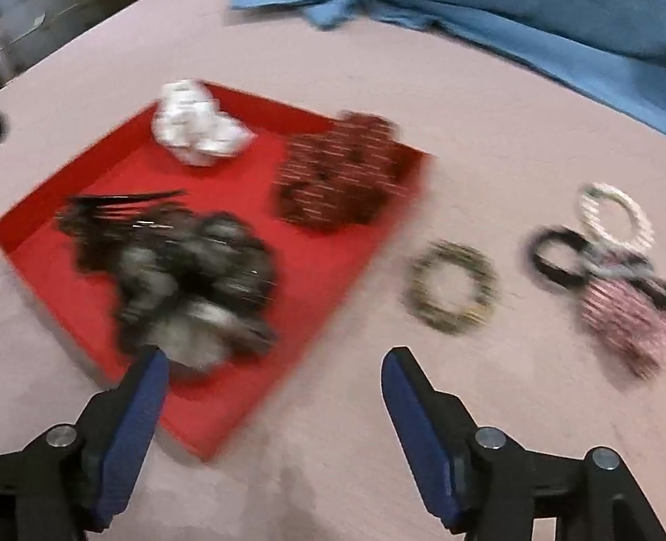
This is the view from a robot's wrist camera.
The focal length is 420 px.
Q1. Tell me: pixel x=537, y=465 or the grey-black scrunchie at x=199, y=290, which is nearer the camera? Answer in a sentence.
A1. Between pixel x=537, y=465 and the grey-black scrunchie at x=199, y=290, the lens is nearest to pixel x=537, y=465.

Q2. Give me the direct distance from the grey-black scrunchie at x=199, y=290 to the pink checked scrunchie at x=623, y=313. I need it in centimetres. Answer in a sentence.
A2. In the real scene, the grey-black scrunchie at x=199, y=290 and the pink checked scrunchie at x=623, y=313 are separated by 24.5 cm, point to point.

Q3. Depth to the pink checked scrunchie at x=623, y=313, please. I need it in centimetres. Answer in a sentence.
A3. From the viewpoint of this photo, the pink checked scrunchie at x=623, y=313 is 21.0 cm away.

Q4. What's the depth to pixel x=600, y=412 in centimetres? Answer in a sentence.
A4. Measured from the camera, pixel x=600, y=412 is 19.9 cm away.

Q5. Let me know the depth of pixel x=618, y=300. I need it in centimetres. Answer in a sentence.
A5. The distance between the lens and pixel x=618, y=300 is 21.6 cm.

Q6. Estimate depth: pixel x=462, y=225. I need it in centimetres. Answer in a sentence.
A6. Looking through the camera, pixel x=462, y=225 is about 28.2 cm away.

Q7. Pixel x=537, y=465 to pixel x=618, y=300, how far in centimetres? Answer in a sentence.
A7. A string stretched from pixel x=537, y=465 to pixel x=618, y=300 would measure 19.4 cm.

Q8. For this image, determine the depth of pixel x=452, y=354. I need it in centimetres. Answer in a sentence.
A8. Pixel x=452, y=354 sits 22.6 cm from the camera.

